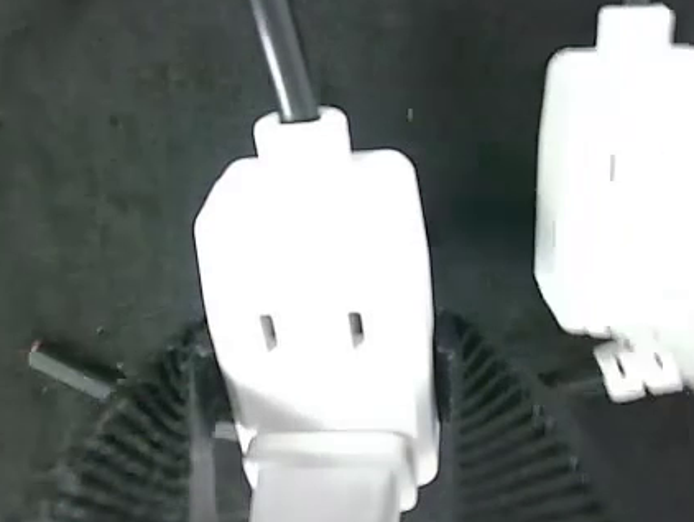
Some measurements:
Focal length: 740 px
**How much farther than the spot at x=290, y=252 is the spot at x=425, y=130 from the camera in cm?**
4.2 centimetres.

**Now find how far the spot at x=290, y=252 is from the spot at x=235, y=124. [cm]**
5.2 centimetres.

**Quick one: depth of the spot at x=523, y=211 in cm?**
15.2 centimetres.

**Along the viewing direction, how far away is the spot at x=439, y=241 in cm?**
15.6 centimetres.

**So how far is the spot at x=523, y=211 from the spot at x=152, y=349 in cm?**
8.7 centimetres.

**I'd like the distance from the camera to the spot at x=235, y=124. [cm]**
14.7 centimetres.

